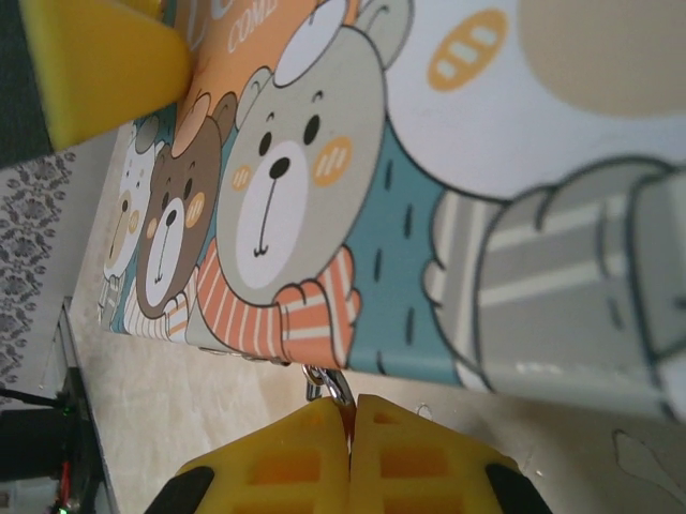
- Tell me the distance from the viewpoint to pixel (412, 405). Measure in cm.
- roughly 12.6 cm
- How far is the LOVE box located at (354, 214) from where the picture was taken, in cm?
- roughly 4.9 cm
- Checking: how far is the tiny silvery key located at (337, 388) from my camera right now, in cm?
- roughly 9.5 cm
- Which of pixel (612, 455) or pixel (48, 252) is the shorter distance from the camera?
- pixel (612, 455)
- Tell me if pixel (286, 467) is farther away than pixel (558, 363). Return a boolean.
- true
